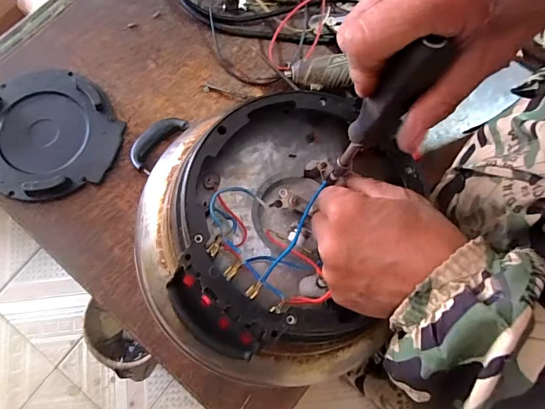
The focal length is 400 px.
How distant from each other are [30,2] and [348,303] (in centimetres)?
134.0

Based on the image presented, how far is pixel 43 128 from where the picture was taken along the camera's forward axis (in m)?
0.507

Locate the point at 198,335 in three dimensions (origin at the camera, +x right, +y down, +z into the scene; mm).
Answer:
(-61, 105, 319)

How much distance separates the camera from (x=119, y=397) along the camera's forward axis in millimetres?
1151

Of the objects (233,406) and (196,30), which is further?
(196,30)

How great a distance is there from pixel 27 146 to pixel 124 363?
0.690 m

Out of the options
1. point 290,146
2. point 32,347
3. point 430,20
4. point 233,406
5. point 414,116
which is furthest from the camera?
point 32,347

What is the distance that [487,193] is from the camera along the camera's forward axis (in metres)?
0.382

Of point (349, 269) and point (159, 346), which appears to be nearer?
point (349, 269)

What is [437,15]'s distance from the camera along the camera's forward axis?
0.182 metres

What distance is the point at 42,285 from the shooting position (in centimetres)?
123.4

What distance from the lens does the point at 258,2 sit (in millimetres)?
598

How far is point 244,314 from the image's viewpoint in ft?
0.973

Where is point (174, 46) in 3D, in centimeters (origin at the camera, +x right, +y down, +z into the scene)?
(-14.3, -22.8, 56.5)

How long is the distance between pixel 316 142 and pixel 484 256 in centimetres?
17.8

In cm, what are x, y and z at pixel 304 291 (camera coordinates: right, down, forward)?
(2.5, 7.3, 34.2)

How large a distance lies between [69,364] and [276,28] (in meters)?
1.117

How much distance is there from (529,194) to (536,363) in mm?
163

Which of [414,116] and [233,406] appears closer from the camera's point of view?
[414,116]

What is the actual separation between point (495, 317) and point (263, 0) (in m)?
0.542

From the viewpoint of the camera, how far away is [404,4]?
0.604 ft

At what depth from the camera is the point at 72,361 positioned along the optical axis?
1160 mm

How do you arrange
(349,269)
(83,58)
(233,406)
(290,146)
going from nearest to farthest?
(349,269) < (290,146) < (233,406) < (83,58)
